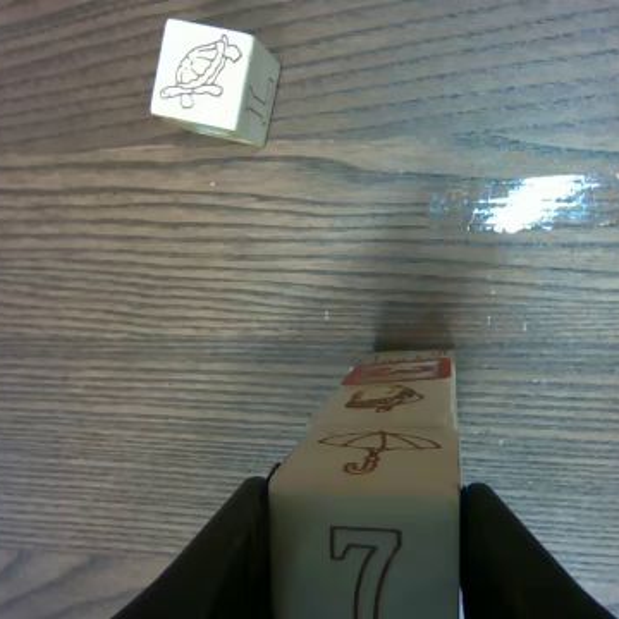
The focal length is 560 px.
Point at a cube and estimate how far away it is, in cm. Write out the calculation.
Pixel: (214, 91)
Edges: (156, 70), (274, 93)
Span in pixels = √((274 - 156)² + (93 - 70)²) = 120 px
Physical span ≈ 3.9 cm
Depth = focal length × physical span / span in pixels = 560 × 3.9 / 120 = 18.2 cm
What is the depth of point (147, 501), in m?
0.224
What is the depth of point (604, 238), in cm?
19.4
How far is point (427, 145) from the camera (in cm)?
19.9
